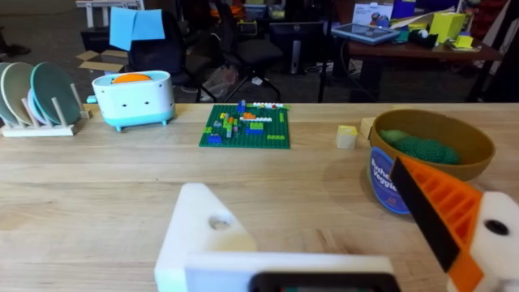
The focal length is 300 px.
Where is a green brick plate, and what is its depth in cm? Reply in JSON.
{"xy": [246, 126], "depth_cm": 57.3}
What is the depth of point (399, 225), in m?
0.37
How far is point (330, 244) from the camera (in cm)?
35.1
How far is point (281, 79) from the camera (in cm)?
305.7
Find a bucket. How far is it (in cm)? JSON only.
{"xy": [479, 146], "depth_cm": 37.3}
